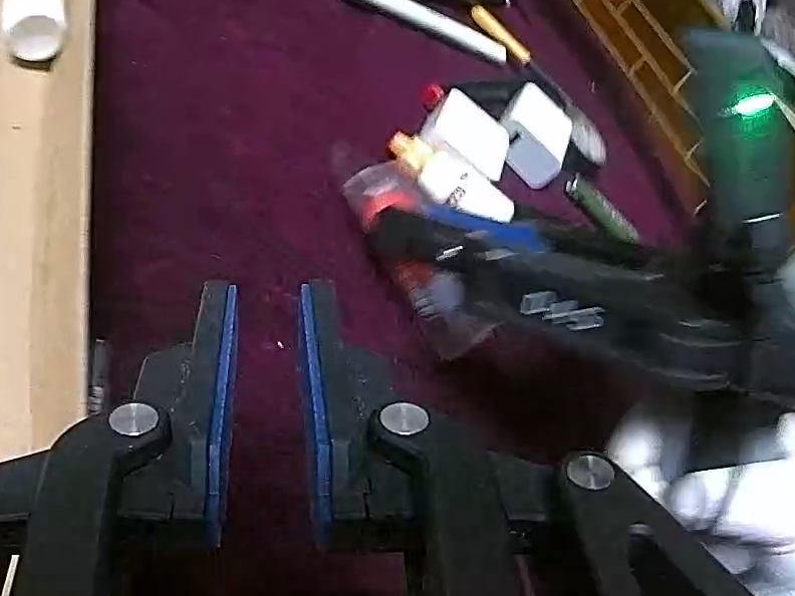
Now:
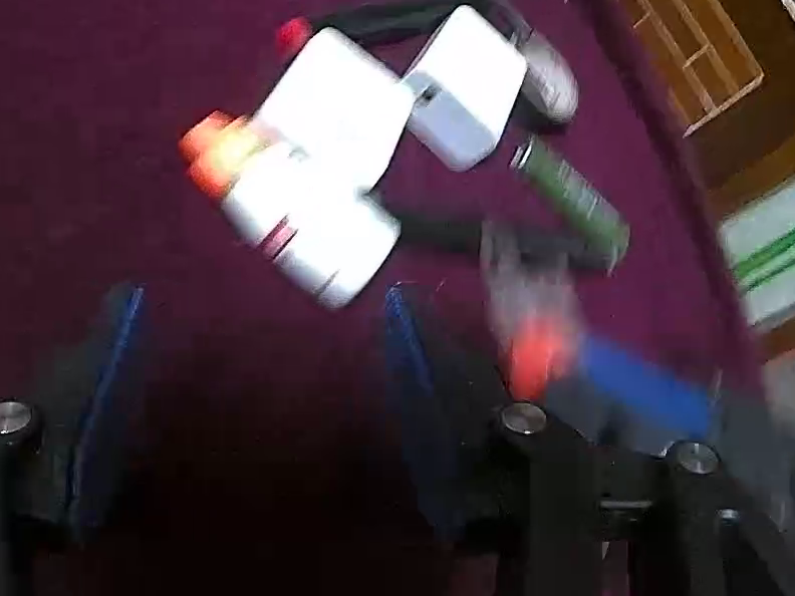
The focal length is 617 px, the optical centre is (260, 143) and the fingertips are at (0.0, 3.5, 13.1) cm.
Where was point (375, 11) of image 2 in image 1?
[474, 85]
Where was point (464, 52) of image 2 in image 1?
[536, 112]
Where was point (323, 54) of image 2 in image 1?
[459, 104]
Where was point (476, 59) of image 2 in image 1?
[543, 116]
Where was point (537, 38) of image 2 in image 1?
[577, 110]
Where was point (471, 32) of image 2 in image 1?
[537, 98]
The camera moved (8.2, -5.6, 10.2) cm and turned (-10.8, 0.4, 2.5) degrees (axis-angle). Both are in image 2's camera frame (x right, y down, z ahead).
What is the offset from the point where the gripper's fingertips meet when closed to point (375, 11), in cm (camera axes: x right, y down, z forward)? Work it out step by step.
Same point in image 1: (474, 85)
Lens distortion: too large to triangulate
Depth ≈ 25.7 cm
Right of the camera ≈ 4.9 cm
Down from the camera ≈ -5.7 cm
From the fingertips = (right, down, depth) - fingertips = (4.9, -5.7, 25.7) - (0.0, 3.5, 13.1) = (4.9, -9.2, 12.6) cm
Is that point where the fingertips would close? no
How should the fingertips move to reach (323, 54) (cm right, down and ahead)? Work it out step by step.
Same point in image 1: (459, 104)
Lens distortion: too large to triangulate
Depth ≈ 21.5 cm
Right of the camera = (x - centre x) × depth / focal length = (323 - 260) × 21.5 / 617 = 2.2 cm
Down from the camera = (y - centre y) × depth / focal length = (54 - 143) × 21.5 / 617 = -3.1 cm
From the fingertips = (right, down, depth) - fingertips = (2.2, -3.1, 21.5) - (0.0, 3.5, 13.1) = (2.2, -6.6, 8.4) cm
Is that point where the fingertips would close? no
